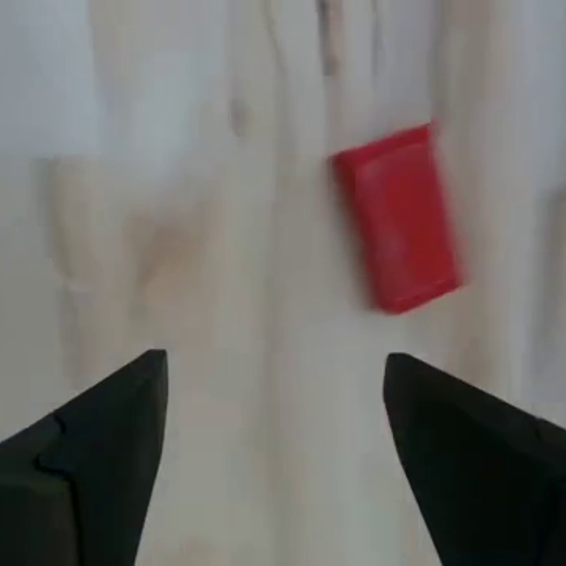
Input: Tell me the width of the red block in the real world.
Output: About 3.5 centimetres, judging by the image.
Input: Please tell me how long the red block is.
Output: Around 6.1 centimetres, longest side.
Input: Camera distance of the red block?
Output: Depth: 18.0 centimetres.
